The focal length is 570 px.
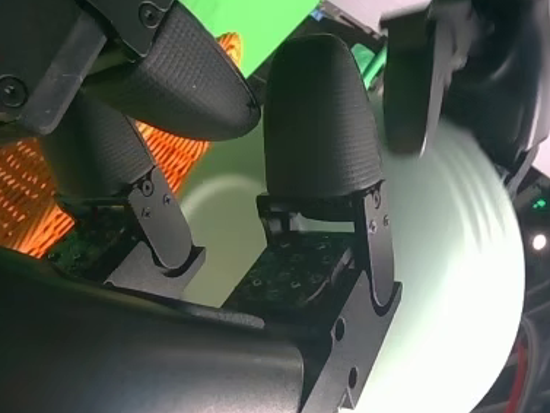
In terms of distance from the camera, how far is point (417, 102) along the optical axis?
0.831 feet

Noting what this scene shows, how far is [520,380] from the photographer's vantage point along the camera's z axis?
4349 mm

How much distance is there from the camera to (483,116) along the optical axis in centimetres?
30.5

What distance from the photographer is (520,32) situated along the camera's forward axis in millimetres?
281

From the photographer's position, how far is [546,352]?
4281 mm

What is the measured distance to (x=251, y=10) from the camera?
2.233 ft

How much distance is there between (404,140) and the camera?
26.0 centimetres

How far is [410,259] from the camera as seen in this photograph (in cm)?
25.1
